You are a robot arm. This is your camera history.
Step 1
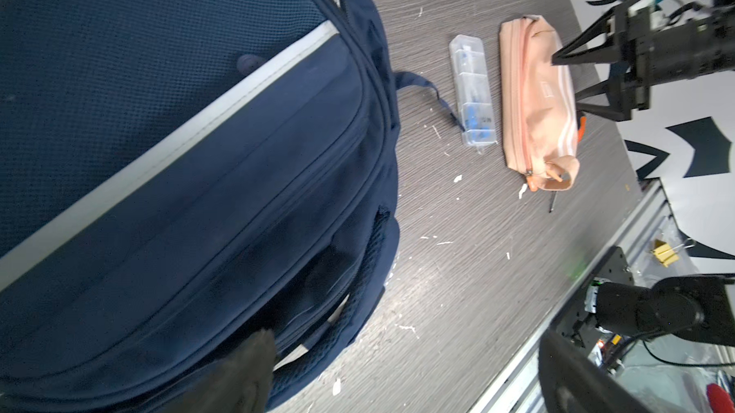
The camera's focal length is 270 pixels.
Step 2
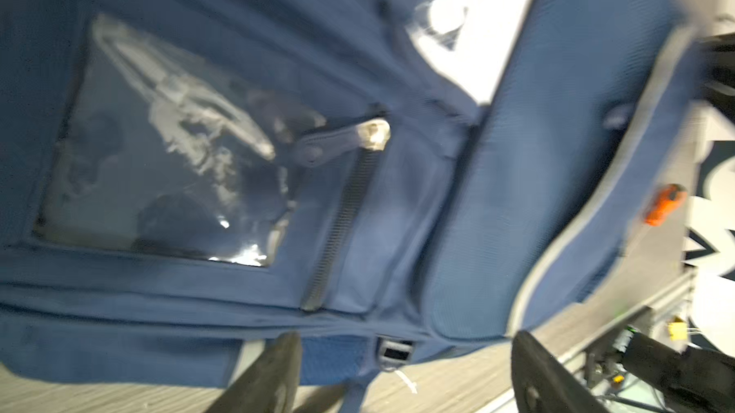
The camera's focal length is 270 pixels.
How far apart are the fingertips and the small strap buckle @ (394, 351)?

About 12.4 cm.

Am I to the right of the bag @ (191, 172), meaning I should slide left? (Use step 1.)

Yep

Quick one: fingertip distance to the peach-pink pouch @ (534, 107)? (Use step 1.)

37.6 cm in a straight line.

